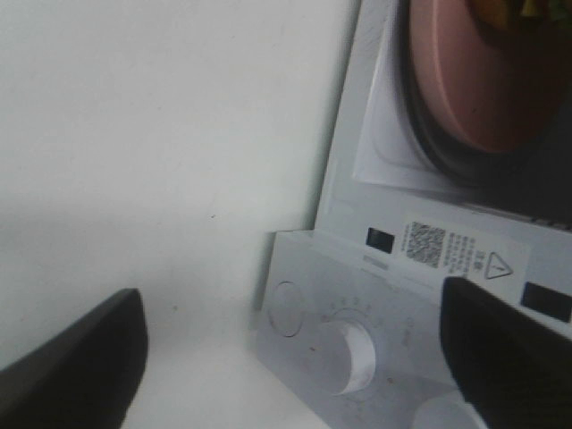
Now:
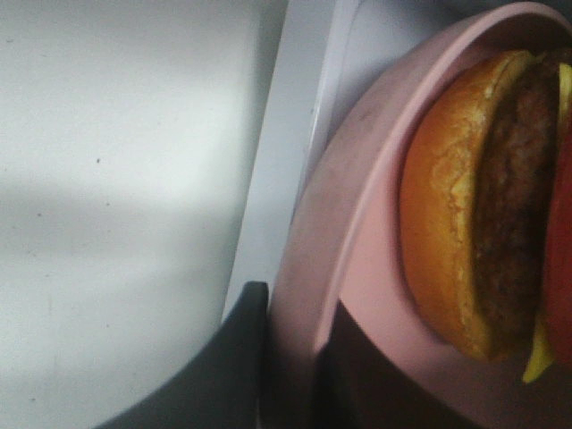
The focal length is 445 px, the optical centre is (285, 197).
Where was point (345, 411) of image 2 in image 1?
on the gripper
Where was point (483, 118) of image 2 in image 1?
out of view
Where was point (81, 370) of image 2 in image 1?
[291, 27]
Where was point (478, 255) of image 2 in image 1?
out of view
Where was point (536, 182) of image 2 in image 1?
out of view
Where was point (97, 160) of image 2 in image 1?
out of view
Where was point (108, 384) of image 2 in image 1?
[301, 40]
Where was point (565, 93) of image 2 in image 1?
out of view
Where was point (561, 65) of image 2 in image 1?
out of view
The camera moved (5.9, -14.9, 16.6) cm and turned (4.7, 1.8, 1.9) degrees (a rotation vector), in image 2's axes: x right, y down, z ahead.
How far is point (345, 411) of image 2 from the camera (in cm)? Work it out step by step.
In image 1: it moves with the camera, so can't triangulate
Depth: about 7.0 cm
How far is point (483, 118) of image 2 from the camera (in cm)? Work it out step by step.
In image 1: out of view, so can't triangulate
Depth: about 12.4 cm
